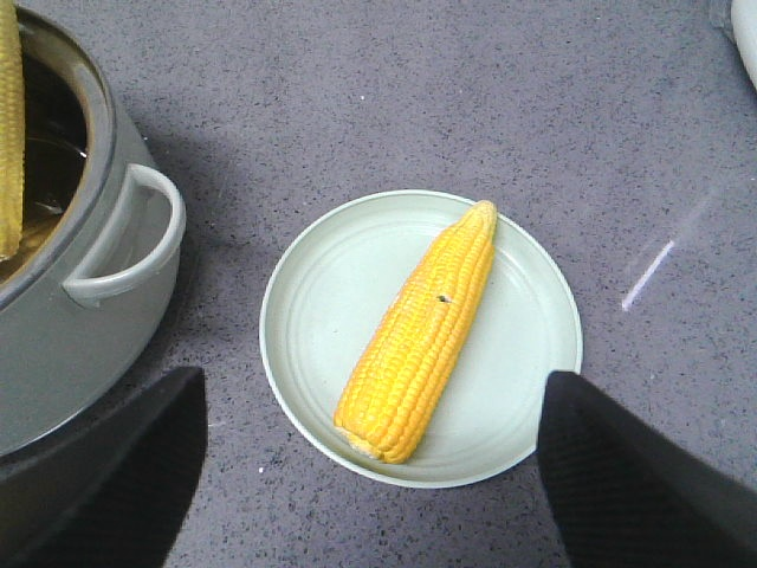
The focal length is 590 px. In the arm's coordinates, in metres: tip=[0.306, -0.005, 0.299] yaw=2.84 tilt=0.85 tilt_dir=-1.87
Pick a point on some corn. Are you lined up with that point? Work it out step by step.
Corn: pixel (398, 379)
Spot straight below the gripper: (369, 513)
Gap right in the picture ~ 0.014 m
Gap up in the picture ~ 0.062 m
Picture right, in the arm's axes = (cos(yaw), sin(yaw)) = (cos(2.84), sin(2.84)) = (-0.955, 0.297)
Picture up, in the arm's axes = (-sin(yaw), cos(yaw)) = (-0.297, -0.955)
Move = gap right * picture right + gap up * picture up = 0.014 * (-0.955, 0.297) + 0.062 * (-0.297, -0.955) = (-0.032, -0.055) m
New position = tip + move = (0.306, -0.005) + (-0.032, -0.055) = (0.274, -0.060) m
Distance to move = sqrt((-0.032)**2 + (-0.055)**2) = 0.064 m
Lined up (within 0.02 m)? 0.064 >= 0.02, so no
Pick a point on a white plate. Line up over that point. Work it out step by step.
White plate: pixel (343, 271)
Spot straight below the gripper: (369, 513)
Gap right in the picture ~ -0.020 m
Gap up in the picture ~ 0.149 m
Picture right, in the arm's axes = (cos(yaw), sin(yaw)) = (cos(2.84), sin(2.84)) = (-0.955, 0.297)
Picture up, in the arm's axes = (-sin(yaw), cos(yaw)) = (-0.297, -0.955)
Move = gap right * picture right + gap up * picture up = -0.020 * (-0.955, 0.297) + 0.149 * (-0.297, -0.955) = (-0.025, -0.148) m
New position = tip + move = (0.306, -0.005) + (-0.025, -0.148) = (0.281, -0.153) m
Distance to move = sqrt((-0.025)**2 + (-0.148)**2) = 0.150 m
Lined up before the move (within 0.02 m)? 0.150 >= 0.02, so no
